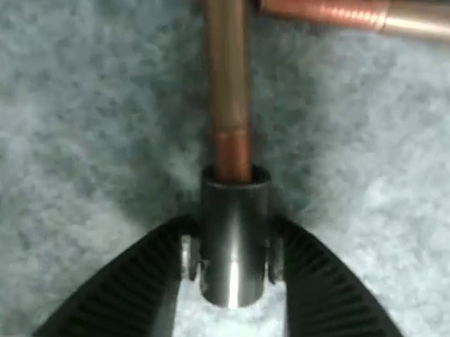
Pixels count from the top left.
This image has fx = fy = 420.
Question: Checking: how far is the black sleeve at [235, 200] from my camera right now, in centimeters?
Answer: roughly 10.3 cm

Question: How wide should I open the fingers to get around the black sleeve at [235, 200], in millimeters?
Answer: roughly 18 mm

